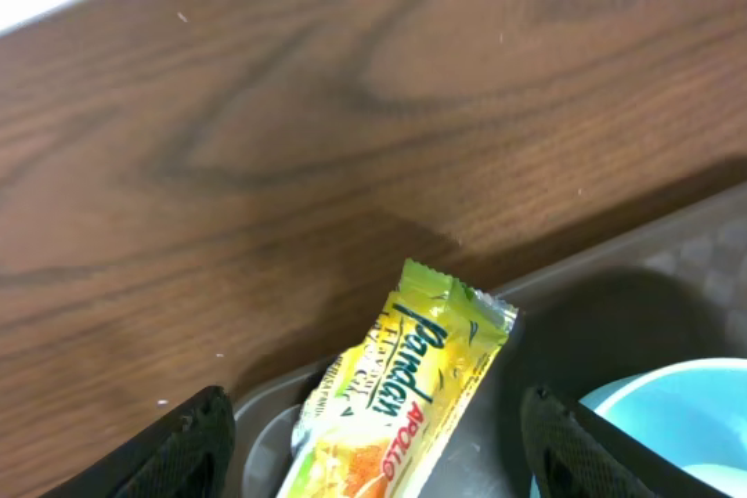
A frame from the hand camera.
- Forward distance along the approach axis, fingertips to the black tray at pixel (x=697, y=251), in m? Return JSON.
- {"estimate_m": 0.098}
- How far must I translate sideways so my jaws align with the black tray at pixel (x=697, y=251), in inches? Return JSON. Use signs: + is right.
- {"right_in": 5.4}
